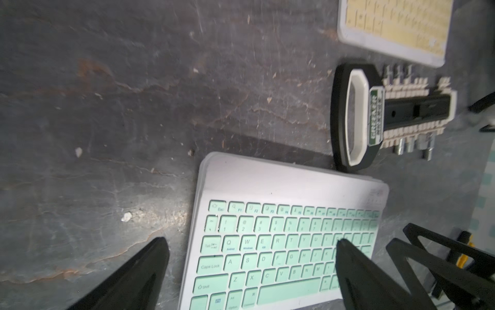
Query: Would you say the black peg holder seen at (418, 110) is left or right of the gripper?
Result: right
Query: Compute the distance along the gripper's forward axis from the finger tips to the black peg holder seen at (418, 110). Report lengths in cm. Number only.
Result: 20.9
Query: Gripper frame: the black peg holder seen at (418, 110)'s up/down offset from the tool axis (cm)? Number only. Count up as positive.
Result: 1.8
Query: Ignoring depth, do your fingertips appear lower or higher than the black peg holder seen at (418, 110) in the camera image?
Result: lower
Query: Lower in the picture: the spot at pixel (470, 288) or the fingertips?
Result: the spot at pixel (470, 288)
